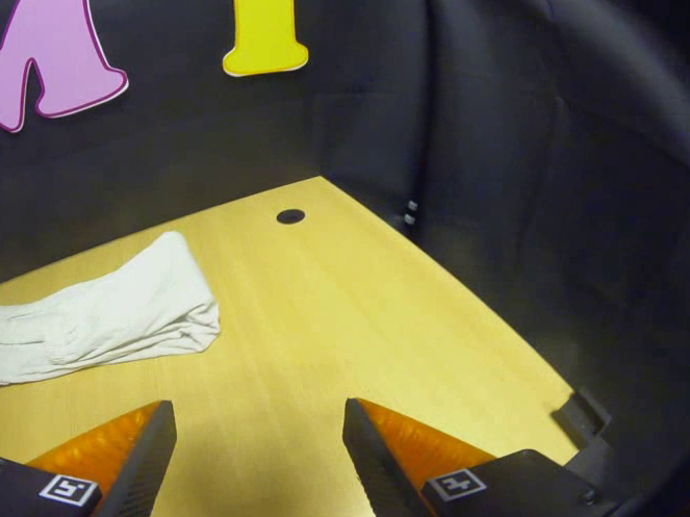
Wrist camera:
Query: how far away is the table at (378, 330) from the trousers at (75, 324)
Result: About 45.5cm
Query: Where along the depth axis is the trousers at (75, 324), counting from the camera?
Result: About 37.9cm
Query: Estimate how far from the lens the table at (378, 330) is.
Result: About 42.7cm
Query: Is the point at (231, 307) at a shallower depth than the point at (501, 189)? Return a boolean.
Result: True
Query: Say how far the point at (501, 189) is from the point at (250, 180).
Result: About 53.9cm
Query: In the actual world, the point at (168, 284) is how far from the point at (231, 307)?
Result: About 10.5cm
